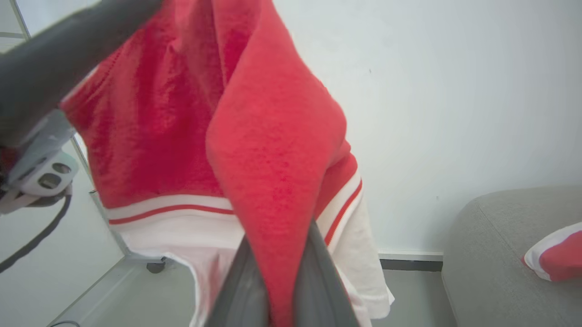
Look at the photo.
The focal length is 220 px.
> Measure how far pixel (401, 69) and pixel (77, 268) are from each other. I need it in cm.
114.0 cm
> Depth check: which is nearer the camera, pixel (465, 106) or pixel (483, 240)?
pixel (483, 240)
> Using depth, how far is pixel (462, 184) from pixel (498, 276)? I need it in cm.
28.0 cm
